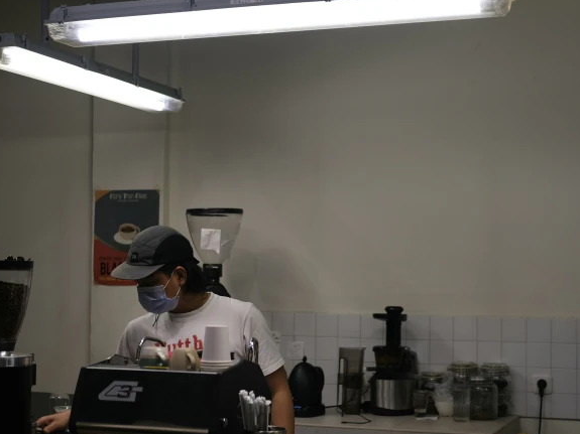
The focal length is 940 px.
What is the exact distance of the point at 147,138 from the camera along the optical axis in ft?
18.3

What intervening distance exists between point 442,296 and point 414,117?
0.99 metres

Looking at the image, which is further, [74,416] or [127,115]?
[127,115]

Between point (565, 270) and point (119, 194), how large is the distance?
2.60m

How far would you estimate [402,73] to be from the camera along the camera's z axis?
5168mm

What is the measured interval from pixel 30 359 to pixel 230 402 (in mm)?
804

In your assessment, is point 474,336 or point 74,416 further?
point 474,336

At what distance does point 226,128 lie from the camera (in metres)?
5.51

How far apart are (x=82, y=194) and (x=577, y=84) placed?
9.74 ft

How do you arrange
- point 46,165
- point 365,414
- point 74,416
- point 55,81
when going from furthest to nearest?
point 46,165
point 365,414
point 55,81
point 74,416

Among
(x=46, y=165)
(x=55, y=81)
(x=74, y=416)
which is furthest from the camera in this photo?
(x=46, y=165)

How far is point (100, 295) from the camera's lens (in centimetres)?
564

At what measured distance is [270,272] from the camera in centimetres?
536

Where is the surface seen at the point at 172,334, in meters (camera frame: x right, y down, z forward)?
(-0.44, 0.44, 3.50)

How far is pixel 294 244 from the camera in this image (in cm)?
532

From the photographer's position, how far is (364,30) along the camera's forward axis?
5.26m

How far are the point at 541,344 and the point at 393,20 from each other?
235cm

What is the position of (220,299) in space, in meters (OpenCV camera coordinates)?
(-0.27, 0.32, 3.57)

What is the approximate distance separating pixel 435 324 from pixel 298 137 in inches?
51.6

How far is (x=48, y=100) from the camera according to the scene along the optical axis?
591 cm

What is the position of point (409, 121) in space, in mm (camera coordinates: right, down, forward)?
(652, -525, 5138)

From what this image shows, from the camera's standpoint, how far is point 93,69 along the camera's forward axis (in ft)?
12.9

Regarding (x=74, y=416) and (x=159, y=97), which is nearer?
(x=74, y=416)
